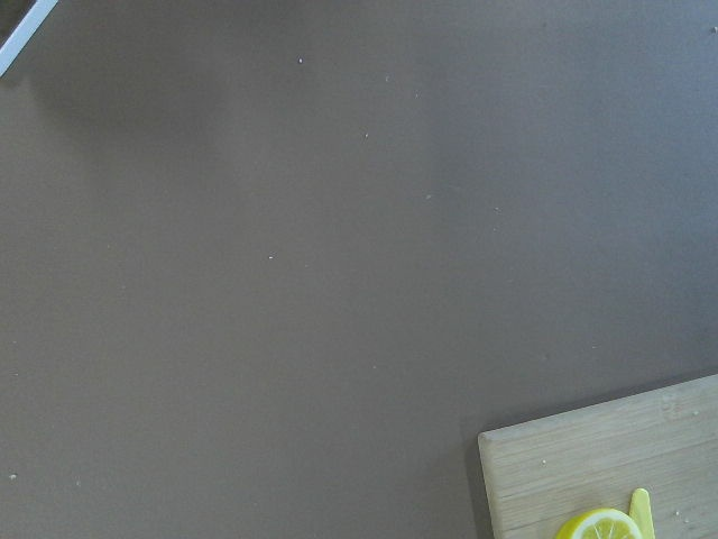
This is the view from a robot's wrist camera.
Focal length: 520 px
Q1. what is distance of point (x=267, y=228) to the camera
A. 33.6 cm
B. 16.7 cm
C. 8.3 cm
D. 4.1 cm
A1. A

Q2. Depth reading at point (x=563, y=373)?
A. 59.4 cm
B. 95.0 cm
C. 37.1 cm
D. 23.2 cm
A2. C

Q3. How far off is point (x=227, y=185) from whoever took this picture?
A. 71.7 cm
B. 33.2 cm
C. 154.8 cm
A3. B

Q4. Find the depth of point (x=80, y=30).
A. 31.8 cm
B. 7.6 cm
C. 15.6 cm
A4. A

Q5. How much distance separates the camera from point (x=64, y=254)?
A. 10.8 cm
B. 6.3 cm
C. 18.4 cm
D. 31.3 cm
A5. D

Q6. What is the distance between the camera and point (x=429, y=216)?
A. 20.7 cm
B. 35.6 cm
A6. B

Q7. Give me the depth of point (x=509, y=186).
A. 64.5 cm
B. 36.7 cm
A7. B

